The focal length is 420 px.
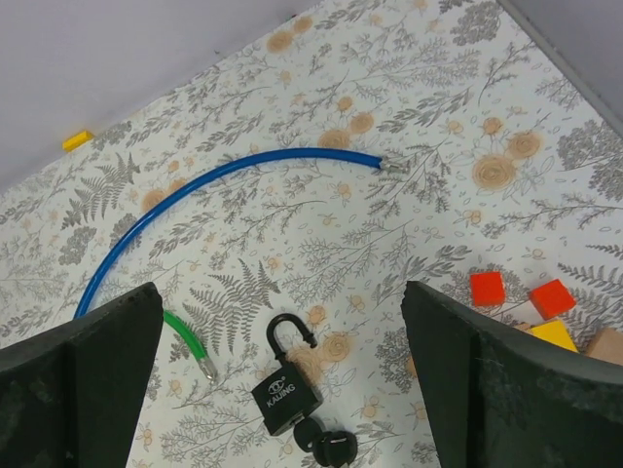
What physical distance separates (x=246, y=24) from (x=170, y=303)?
41.6cm

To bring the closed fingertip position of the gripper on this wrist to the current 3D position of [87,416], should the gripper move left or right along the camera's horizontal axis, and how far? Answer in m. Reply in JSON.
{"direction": "left", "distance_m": 0.039}

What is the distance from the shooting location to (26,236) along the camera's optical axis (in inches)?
25.08

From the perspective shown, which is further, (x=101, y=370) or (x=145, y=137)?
(x=145, y=137)

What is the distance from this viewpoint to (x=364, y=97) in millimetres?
526

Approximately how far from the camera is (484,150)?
0.454 m

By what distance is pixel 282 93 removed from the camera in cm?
57.2

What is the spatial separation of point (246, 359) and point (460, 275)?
0.782ft

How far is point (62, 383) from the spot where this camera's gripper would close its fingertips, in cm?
8.0

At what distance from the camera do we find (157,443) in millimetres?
451

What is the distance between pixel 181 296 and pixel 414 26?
0.446 metres

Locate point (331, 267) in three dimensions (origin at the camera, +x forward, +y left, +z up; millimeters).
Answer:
(461, -21, -37)

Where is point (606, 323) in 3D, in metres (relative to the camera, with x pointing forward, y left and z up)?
(0.367, -0.248, -0.075)

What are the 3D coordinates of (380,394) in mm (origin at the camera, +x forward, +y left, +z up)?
(401, -64, -152)

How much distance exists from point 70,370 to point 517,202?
0.428 metres

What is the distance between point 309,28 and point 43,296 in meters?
0.542

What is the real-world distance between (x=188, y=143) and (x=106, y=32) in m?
0.180

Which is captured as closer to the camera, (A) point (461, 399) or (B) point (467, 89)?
(A) point (461, 399)

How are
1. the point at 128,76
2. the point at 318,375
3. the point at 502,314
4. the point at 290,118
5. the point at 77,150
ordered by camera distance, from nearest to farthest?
the point at 502,314, the point at 318,375, the point at 290,118, the point at 128,76, the point at 77,150

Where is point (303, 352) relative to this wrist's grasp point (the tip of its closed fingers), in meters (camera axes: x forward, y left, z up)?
(0.289, -0.001, -0.103)

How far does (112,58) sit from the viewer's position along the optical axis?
1.913ft

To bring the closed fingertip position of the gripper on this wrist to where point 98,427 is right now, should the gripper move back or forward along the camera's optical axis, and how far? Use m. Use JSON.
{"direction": "back", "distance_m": 0.053}

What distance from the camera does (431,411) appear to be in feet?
0.408

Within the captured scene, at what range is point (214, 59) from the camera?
64.6 centimetres

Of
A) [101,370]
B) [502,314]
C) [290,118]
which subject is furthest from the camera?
[290,118]

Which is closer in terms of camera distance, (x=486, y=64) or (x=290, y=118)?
(x=486, y=64)

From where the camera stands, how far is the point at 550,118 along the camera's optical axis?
44.5 centimetres
